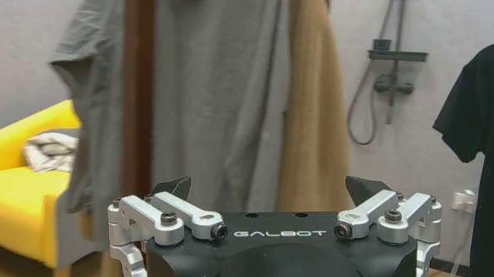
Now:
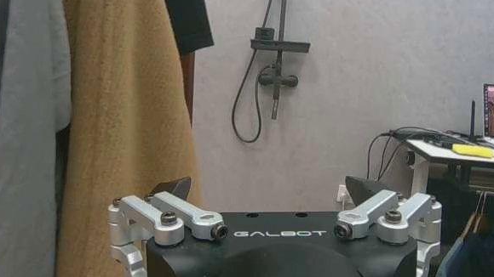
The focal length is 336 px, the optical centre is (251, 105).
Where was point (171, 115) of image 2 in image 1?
[342, 109]
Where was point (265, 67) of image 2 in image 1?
[381, 75]
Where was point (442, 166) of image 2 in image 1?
out of view
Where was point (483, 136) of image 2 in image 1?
out of view
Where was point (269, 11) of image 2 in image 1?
[386, 23]
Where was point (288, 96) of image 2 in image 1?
[403, 102]
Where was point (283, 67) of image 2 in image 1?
[399, 75]
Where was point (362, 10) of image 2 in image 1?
[486, 18]
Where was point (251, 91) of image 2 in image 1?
[367, 97]
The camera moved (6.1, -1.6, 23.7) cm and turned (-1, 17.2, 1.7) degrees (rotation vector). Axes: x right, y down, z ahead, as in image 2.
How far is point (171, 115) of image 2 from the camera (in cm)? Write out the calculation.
In image 1: (342, 109)
Lens distortion: small
With the camera's turn undone = (342, 109) rotated by (1, -17.2, -1.7) degrees = (239, 102)
Shift in x = 239 − 171 = 68 px
Pixels from centre = 239 − 251 = -12 px
Depth = (focal length × move right − pixels from centre × move ahead) ÷ shift = (336 × 6.1 − (-12) × 23.7) ÷ 68 = (2049.6 − (-284.4)) ÷ 68 = 2334 ÷ 68 = 34.3 cm
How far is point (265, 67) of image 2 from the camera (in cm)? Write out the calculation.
In image 1: (381, 75)
Lens distortion: small
With the camera's turn undone = (381, 75) rotated by (1, -17.2, -1.7) degrees = (273, 69)
Shift in x = 273 − 265 = 8 px, too small to triangulate
Estimated depth ≈ 165.9 cm
